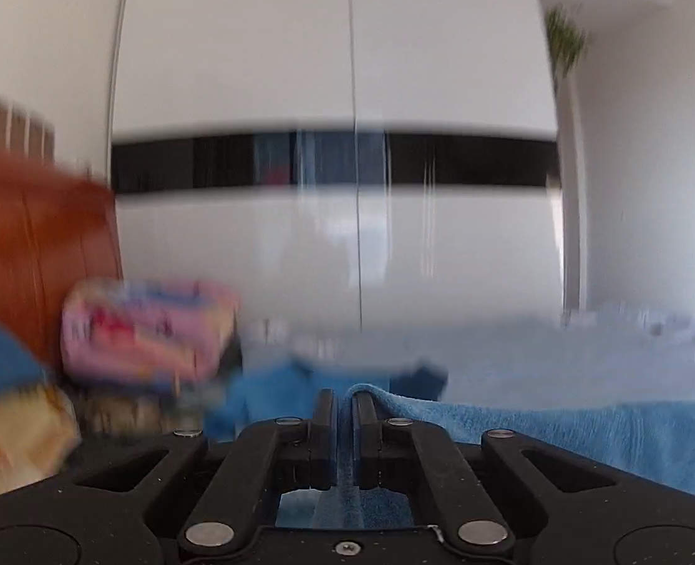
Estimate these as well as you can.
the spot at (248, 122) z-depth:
1.89 metres
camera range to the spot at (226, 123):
1.88 metres
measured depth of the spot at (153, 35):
1.80 metres
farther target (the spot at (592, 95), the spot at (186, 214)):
the spot at (592, 95)
